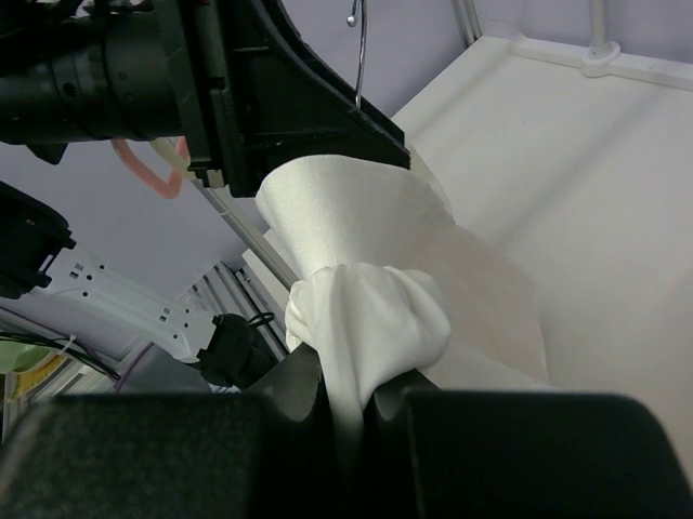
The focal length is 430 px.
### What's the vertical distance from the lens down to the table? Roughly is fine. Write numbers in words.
Fifty-one centimetres

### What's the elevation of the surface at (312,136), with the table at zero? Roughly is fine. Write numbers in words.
Forty-one centimetres

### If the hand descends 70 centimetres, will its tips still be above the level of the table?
No

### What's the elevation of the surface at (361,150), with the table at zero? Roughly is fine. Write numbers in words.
Forty centimetres

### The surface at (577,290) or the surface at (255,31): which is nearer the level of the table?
The surface at (577,290)

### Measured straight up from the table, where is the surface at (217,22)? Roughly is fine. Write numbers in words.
Forty-seven centimetres

